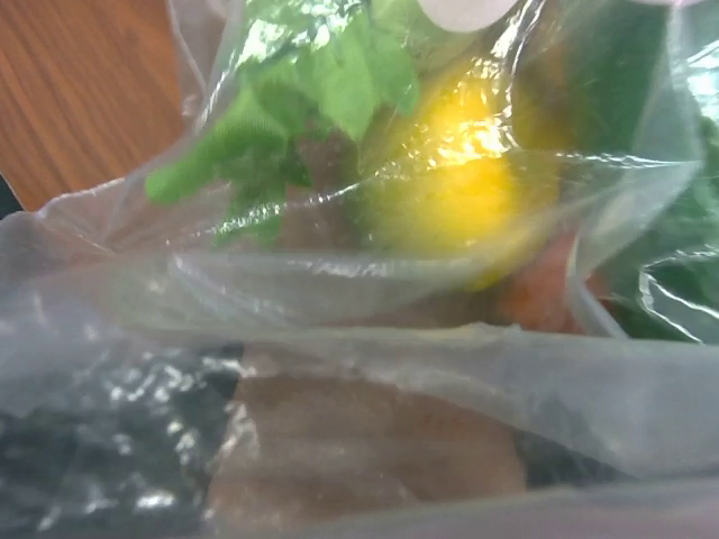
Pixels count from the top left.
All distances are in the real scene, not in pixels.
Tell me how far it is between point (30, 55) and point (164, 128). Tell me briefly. roughly 7.4 cm
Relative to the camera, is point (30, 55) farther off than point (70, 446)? Yes.
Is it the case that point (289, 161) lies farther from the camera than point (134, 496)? Yes.
